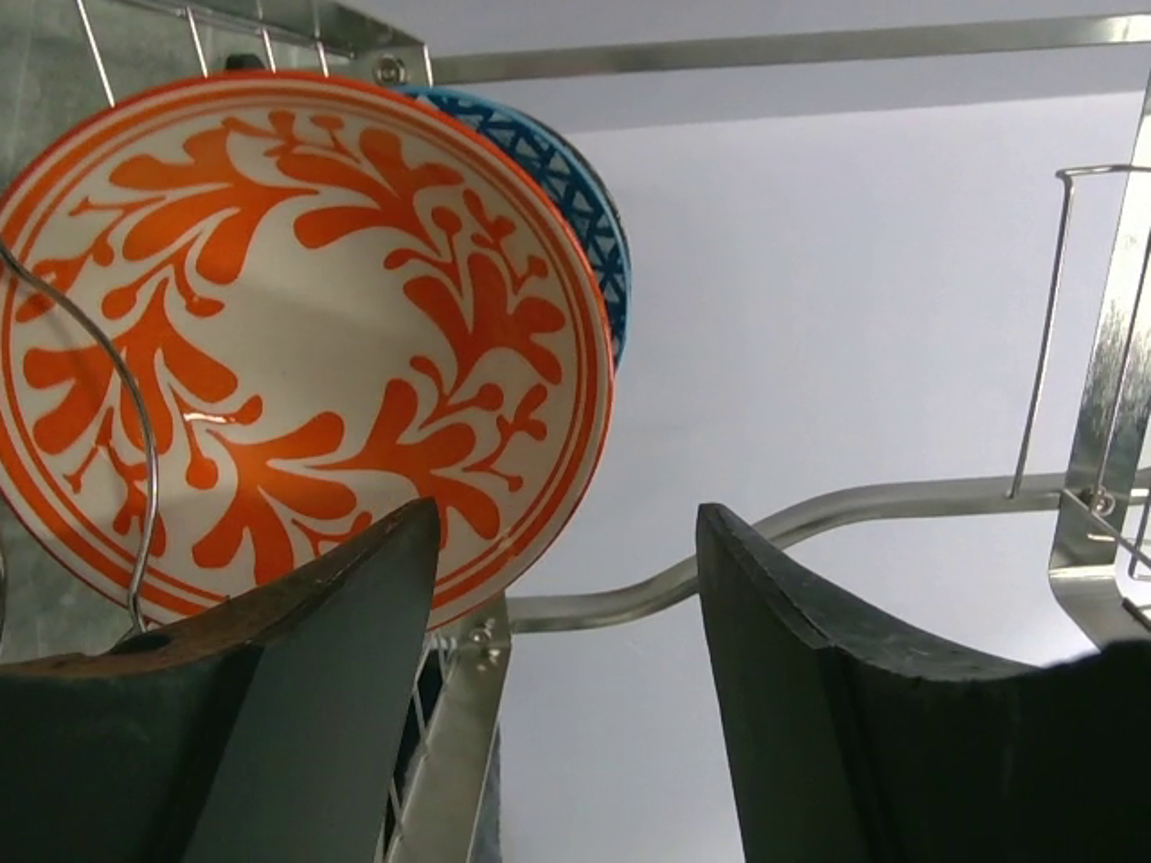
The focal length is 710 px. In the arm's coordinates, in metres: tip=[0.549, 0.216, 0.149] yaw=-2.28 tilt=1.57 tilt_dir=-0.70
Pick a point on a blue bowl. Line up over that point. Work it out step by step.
Blue bowl: pixel (549, 160)
Going straight down, the gripper lands at: (249, 536)
Error right in the image: about -0.025 m (measured parallel to the ground, though from here the point appears right of the landing spot)
Error up in the image: about 0.101 m
Image right, in the arm's axes = (cos(yaw), sin(yaw)) = (cos(-2.28), sin(-2.28)) = (-0.651, -0.759)
Image up, in the arm's axes = (-sin(yaw), cos(yaw)) = (0.759, -0.651)
Move = error right * image right + error up * image up = -0.025 * (-0.651, -0.759) + 0.101 * (0.759, -0.651) = (0.093, -0.047) m
New position = tip + move = (0.549, 0.216) + (0.093, -0.047) = (0.642, 0.169) m
Length of the move = sqrt(0.093^2 + (-0.047)^2) = 0.104 m
Lined up to begin with (within 0.02 m)? 0.104 >= 0.02, so no
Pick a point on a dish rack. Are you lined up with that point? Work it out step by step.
Dish rack: pixel (1101, 495)
Going straight down, the gripper lands at: (249, 536)
Error right in the image: about 0.167 m
Error up in the image: about 0.101 m
Image right, in the arm's axes = (cos(yaw), sin(yaw)) = (cos(-2.28), sin(-2.28)) = (-0.651, -0.759)
Image up, in the arm's axes = (-sin(yaw), cos(yaw)) = (0.759, -0.651)
Move = error right * image right + error up * image up = 0.167 * (-0.651, -0.759) + 0.101 * (0.759, -0.651) = (-0.032, -0.193) m
New position = tip + move = (0.549, 0.216) + (-0.032, -0.193) = (0.517, 0.023) m
Length of the move = sqrt((-0.032)^2 + (-0.193)^2) = 0.196 m
Lined up (within 0.02 m)? 0.196 >= 0.02, so no
